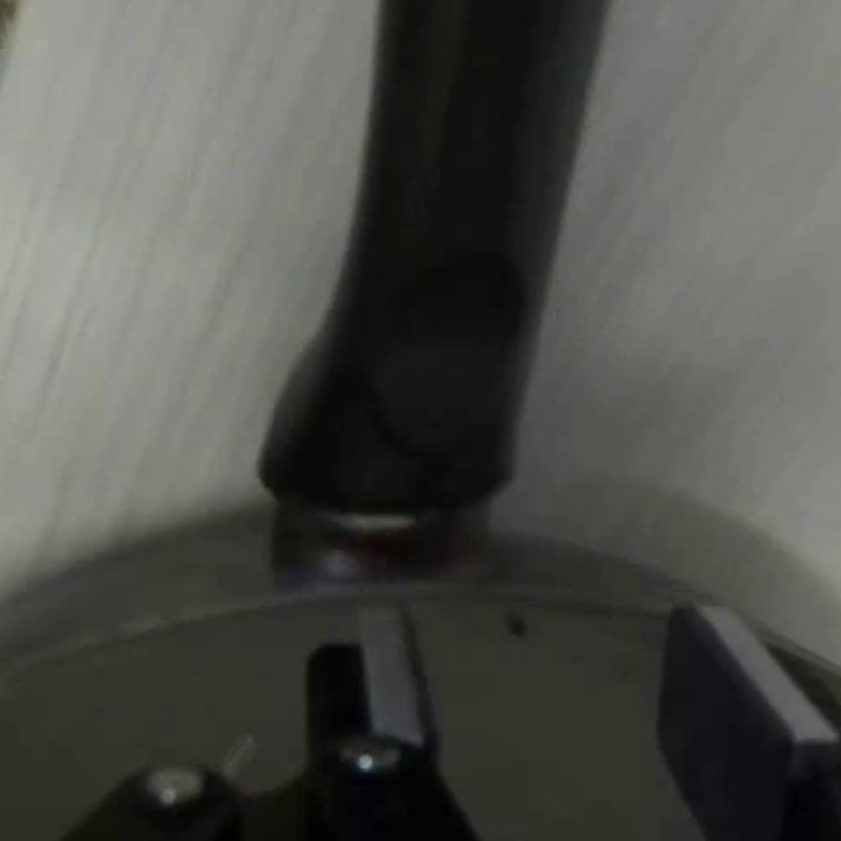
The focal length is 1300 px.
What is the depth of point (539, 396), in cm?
27.9
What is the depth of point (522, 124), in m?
0.175
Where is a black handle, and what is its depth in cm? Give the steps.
Pixel: (400, 405)
Edges: (363, 190), (554, 230)
Apparent size = √((554 - 363)² + (230 - 190)²) = 195 px
Physical size ≈ 2.9 cm
Distance from the camera = focal length × physical size / apparent size = 1300 × 2.9 / 195 = 19.3 cm
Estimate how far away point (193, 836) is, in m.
0.112
